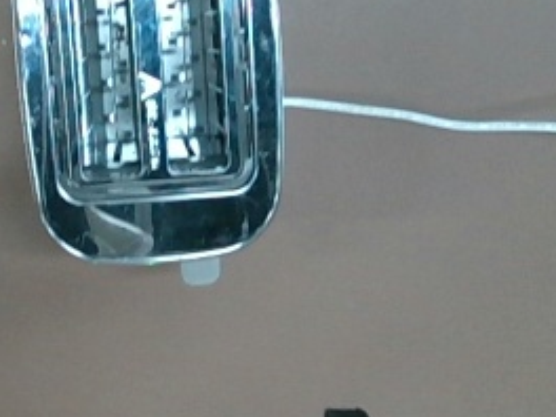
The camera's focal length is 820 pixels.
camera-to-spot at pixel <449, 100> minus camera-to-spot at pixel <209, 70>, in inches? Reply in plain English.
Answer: Along the optical axis, the spot at pixel <449, 100> is offset behind the spot at pixel <209, 70> by 7.4 inches.
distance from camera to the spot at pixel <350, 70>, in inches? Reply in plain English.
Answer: The distance between the lens and the spot at pixel <350, 70> is 26.2 inches.
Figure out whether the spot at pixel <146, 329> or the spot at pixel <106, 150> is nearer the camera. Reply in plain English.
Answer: For the spot at pixel <106, 150> versus the spot at pixel <146, 329>, closer to the camera is the spot at pixel <106, 150>.
